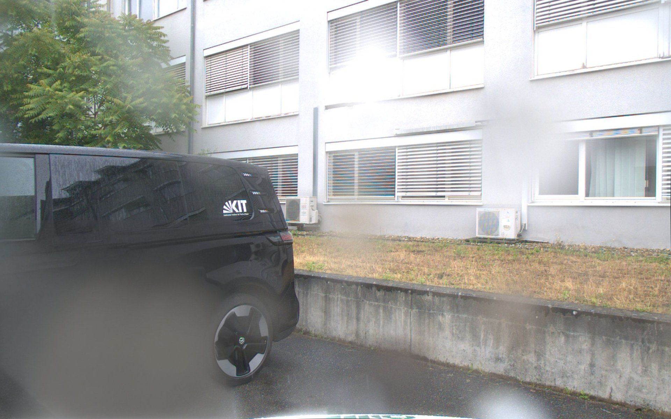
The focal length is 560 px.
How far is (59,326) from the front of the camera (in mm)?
3571

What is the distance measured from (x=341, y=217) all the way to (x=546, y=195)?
495cm

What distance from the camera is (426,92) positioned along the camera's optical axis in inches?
478

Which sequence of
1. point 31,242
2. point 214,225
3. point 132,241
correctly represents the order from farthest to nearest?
point 214,225 > point 132,241 > point 31,242

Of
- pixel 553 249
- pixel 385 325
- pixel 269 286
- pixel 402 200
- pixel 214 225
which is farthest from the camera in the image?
pixel 402 200

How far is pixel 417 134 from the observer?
12205 millimetres

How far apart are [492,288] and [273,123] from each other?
1067cm

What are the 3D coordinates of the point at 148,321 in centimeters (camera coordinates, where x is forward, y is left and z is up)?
(397, 136, -77)

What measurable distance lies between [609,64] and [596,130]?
110 cm

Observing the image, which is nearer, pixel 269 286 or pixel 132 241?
pixel 132 241

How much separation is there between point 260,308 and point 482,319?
1987mm

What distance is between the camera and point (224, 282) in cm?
450

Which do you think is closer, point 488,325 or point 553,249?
point 488,325

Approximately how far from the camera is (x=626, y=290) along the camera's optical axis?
525cm

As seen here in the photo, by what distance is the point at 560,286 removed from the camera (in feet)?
18.0

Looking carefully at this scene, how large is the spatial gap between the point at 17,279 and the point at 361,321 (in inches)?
136

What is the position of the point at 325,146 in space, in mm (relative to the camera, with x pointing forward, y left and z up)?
(13932, 381, 1394)

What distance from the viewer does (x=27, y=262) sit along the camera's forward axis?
11.5 feet

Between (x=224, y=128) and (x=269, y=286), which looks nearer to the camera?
(x=269, y=286)

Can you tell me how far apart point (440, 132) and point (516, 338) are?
293 inches

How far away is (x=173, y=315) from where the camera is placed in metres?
4.20

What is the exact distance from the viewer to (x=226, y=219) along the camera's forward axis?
4.73 m

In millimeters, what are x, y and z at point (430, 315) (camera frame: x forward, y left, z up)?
(5450, -867, -1003)
